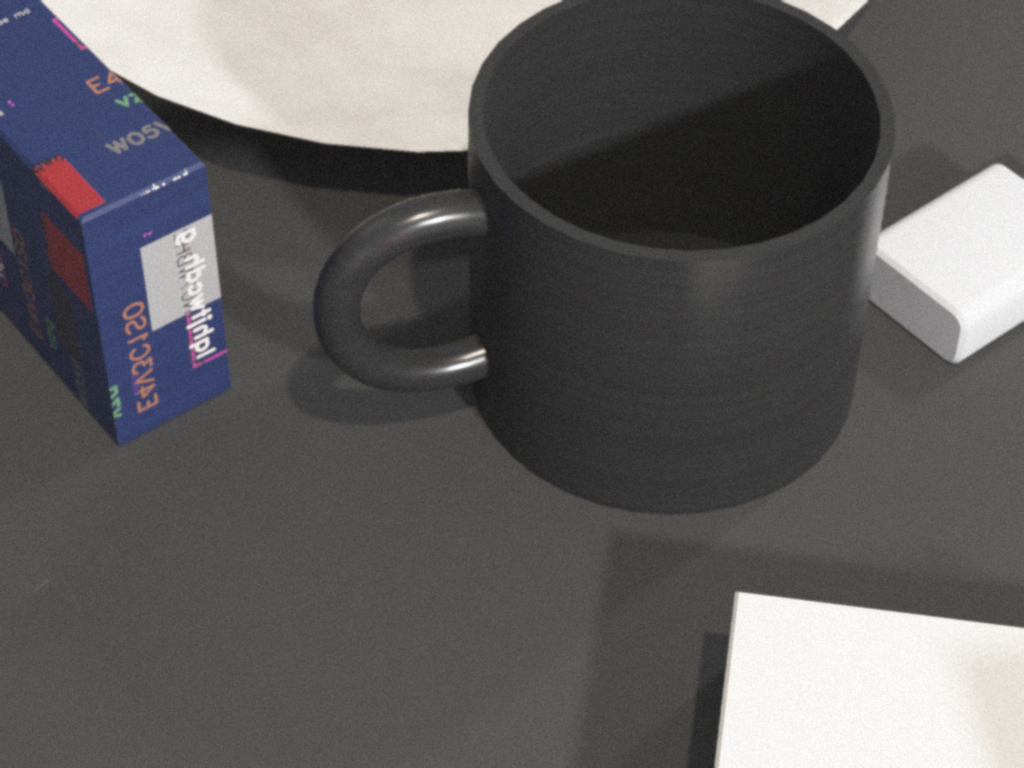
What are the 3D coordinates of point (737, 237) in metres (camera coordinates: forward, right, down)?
(0.575, 0.054, -0.035)

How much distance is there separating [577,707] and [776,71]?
0.487ft

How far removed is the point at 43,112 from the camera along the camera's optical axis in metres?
0.509

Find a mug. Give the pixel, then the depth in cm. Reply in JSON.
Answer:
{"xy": [636, 326], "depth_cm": 48.4}

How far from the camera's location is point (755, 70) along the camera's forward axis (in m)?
0.537

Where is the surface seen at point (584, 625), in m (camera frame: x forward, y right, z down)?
(0.505, 0.015, 0.050)

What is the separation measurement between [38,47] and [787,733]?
8.59 inches

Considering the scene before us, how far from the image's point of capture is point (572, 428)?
1.684 feet

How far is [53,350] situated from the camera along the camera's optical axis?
545 mm

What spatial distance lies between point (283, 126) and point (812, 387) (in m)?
0.147

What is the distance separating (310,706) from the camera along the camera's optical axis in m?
0.491

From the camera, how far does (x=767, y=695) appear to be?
0.461m

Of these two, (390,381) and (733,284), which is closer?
(733,284)

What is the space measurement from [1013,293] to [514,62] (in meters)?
0.128

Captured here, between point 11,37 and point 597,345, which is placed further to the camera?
point 11,37

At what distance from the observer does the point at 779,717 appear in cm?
45.8

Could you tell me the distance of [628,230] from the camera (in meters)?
0.579

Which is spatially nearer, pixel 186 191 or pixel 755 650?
pixel 755 650
